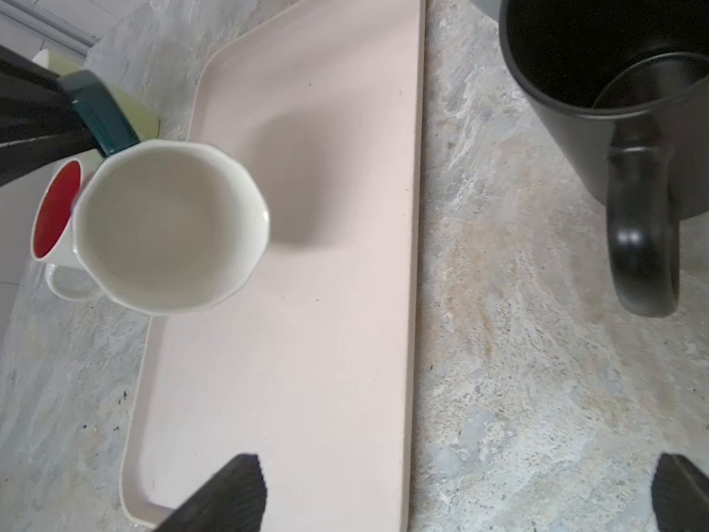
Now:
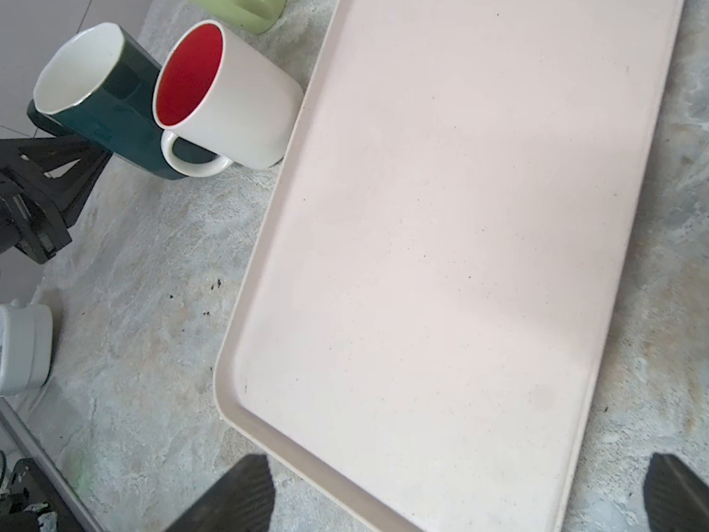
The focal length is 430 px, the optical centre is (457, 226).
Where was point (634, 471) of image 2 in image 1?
[459, 411]
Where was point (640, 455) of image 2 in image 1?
[460, 395]
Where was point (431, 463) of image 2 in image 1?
[309, 480]
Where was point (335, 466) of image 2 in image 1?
hidden
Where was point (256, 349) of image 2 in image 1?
[160, 443]
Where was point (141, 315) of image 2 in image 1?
[60, 458]
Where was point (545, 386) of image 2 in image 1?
[383, 368]
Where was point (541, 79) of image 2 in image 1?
[346, 121]
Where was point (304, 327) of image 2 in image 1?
[196, 404]
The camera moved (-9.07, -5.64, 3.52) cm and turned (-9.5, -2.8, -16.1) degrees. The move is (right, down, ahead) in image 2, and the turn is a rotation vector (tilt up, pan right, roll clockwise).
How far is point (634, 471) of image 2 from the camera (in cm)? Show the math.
Same point in image 1: (459, 411)
Lens distortion: small, but non-square pixels can throw off triangulation
Depth by eye ≈ 20.0 cm
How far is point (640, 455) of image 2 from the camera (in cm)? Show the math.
Same point in image 1: (460, 395)
Lens distortion: small, but non-square pixels can throw off triangulation
Depth by eye ≈ 20.0 cm
